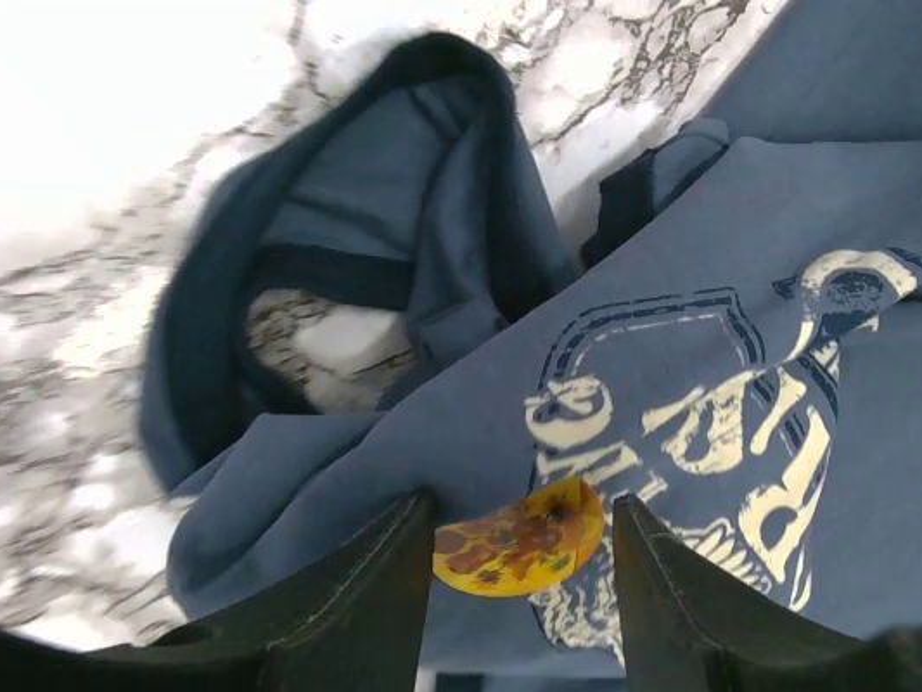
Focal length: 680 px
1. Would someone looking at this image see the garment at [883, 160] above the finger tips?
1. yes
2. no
1
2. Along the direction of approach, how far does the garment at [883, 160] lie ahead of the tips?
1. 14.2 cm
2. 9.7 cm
2
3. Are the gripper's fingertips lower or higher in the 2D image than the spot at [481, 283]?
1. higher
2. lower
2
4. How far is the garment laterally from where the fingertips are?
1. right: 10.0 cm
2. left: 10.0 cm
1
